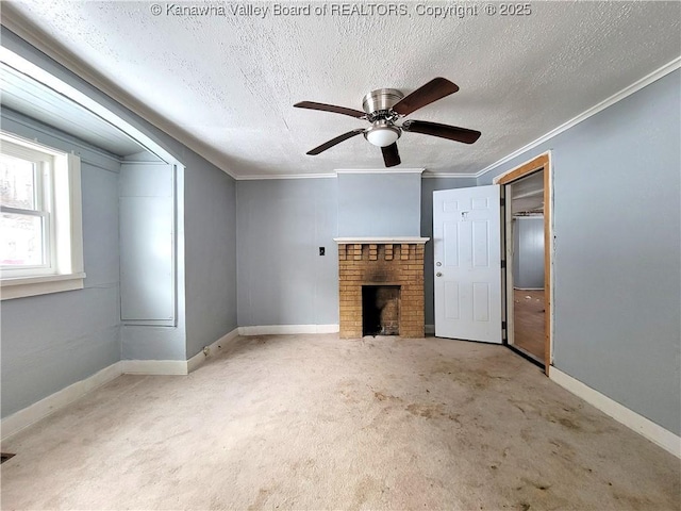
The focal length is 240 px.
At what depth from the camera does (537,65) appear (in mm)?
1438

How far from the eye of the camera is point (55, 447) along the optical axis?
59.6 inches

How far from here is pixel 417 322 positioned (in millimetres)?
3379

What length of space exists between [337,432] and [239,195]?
10.5 ft

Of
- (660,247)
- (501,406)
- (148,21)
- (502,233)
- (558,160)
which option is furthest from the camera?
(502,233)

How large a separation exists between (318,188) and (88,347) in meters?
2.98

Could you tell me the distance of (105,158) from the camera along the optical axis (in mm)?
2305

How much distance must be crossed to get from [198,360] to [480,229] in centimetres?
368

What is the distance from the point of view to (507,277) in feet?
10.2

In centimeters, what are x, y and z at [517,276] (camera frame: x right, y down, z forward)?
(520, 61, 718)

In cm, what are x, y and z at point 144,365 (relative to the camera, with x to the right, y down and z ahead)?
(-196, 110, 245)

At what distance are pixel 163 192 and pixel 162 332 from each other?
140 centimetres

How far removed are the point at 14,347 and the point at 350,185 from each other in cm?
336

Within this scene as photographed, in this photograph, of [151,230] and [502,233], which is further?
[502,233]

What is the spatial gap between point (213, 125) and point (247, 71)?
0.84 metres

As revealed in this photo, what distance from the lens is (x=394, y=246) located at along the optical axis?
339cm

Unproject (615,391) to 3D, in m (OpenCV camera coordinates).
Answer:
(1.97, 0.97, 1.75)

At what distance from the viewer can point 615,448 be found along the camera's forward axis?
1483mm

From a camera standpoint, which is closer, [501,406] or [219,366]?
[501,406]

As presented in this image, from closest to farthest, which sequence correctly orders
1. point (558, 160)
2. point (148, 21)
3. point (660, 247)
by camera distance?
point (148, 21), point (660, 247), point (558, 160)

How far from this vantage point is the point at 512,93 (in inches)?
66.9

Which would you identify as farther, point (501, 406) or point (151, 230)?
point (151, 230)

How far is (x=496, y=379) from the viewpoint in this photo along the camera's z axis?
2273mm
